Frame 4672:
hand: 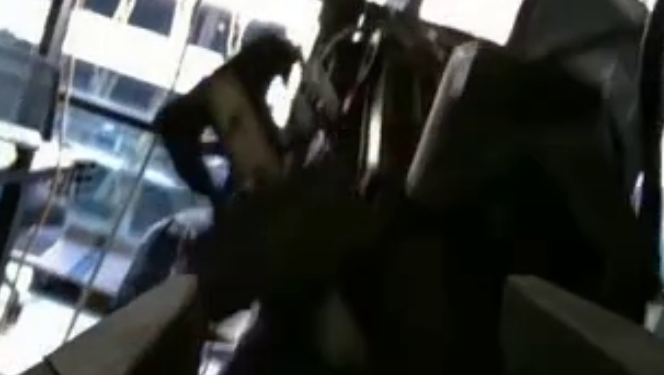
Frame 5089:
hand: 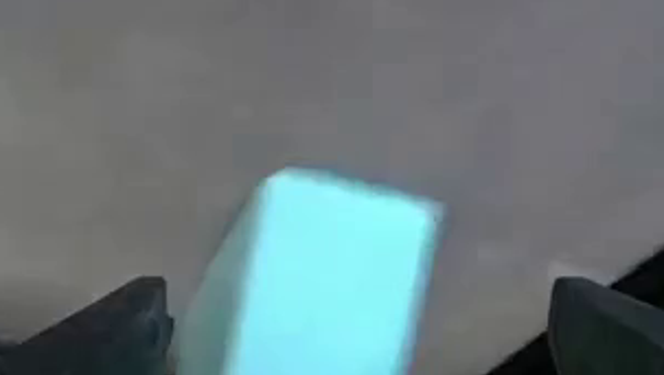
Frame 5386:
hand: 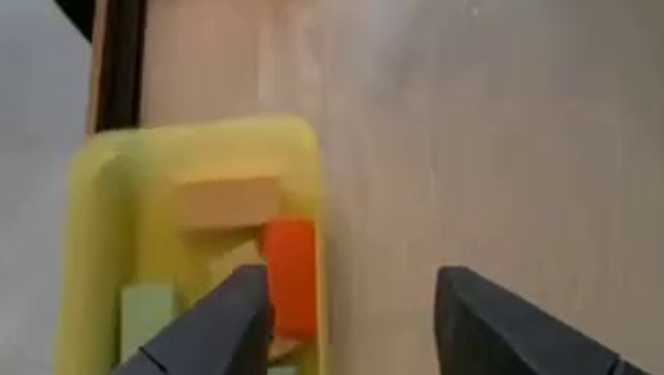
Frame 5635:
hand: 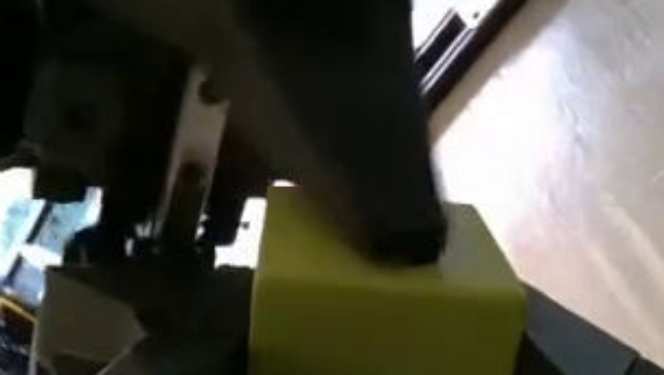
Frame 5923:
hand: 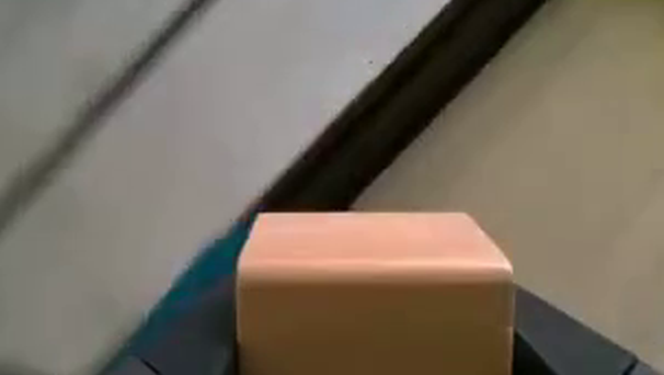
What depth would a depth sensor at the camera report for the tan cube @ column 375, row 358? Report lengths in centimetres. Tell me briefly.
That's 7.9 centimetres.
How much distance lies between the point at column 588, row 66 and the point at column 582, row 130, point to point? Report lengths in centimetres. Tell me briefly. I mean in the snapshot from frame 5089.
I'd say 1.3 centimetres.
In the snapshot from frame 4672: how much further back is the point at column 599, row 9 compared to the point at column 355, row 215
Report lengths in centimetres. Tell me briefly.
Just about 63.4 centimetres.
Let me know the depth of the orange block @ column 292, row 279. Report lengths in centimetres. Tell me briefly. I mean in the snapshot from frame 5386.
Close to 35.0 centimetres.
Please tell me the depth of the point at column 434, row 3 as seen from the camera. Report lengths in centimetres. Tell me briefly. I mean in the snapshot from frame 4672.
The camera is 302.6 centimetres from the point at column 434, row 3.
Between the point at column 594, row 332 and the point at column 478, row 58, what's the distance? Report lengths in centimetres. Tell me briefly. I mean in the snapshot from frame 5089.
The distance is about 3.9 centimetres.
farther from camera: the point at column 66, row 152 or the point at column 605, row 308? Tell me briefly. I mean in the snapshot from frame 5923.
The point at column 66, row 152, I'd say.
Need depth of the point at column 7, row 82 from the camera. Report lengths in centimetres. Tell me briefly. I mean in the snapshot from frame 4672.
Depth: 304.1 centimetres.
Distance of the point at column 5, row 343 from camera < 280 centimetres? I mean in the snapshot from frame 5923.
Yes
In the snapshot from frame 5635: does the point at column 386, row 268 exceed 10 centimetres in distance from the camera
No
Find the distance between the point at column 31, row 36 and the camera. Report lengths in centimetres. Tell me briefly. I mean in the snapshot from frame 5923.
Estimated at 193.5 centimetres.
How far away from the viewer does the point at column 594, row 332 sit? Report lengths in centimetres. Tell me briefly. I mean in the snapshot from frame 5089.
Depth: 9.3 centimetres.
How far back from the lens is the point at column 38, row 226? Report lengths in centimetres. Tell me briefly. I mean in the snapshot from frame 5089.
It's 10.8 centimetres away.
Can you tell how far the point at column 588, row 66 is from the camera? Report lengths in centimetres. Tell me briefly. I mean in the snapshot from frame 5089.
Roughly 10.4 centimetres.
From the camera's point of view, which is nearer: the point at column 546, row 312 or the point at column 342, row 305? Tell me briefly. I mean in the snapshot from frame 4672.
The point at column 546, row 312 is nearer.
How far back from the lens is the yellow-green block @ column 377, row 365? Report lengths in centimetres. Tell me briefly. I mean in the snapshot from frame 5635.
Its depth is about 8.0 centimetres.
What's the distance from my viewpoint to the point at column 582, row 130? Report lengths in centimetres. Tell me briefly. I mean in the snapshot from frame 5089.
It's 11.3 centimetres away.
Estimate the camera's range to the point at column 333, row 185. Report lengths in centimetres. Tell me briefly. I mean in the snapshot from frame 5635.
Around 8.7 centimetres.
